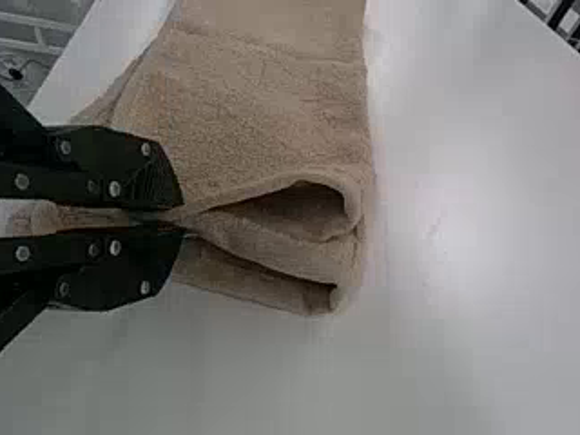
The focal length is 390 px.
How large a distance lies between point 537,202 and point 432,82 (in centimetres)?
16.2

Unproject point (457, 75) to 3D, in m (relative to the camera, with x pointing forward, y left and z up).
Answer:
(0.400, -0.176, 0.150)

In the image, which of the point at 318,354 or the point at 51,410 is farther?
the point at 318,354

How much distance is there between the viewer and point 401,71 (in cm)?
38.2

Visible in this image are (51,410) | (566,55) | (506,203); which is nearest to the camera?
(51,410)

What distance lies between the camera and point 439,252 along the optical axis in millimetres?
231

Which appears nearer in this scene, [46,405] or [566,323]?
[46,405]

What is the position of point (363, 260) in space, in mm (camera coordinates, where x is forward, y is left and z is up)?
(215, -41, -24)

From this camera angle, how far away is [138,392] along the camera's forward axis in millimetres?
156

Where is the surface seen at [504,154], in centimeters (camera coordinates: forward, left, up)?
(31.5, -17.9, 5.2)

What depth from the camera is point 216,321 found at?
0.592ft

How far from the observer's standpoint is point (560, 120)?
1.225 feet

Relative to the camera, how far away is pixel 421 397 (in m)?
0.17

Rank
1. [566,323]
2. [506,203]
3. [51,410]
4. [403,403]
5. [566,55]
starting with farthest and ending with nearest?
[566,55], [506,203], [566,323], [403,403], [51,410]

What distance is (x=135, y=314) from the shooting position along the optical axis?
176mm

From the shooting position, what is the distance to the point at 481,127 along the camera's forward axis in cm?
33.8

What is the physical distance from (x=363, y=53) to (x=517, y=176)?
19.6 centimetres

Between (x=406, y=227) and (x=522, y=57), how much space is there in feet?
1.23

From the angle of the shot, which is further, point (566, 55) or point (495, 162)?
point (566, 55)

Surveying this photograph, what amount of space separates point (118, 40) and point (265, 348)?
28.1cm

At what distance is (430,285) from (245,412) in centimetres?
11.8

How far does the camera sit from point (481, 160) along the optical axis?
0.30 m

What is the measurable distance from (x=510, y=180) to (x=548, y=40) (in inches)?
14.72
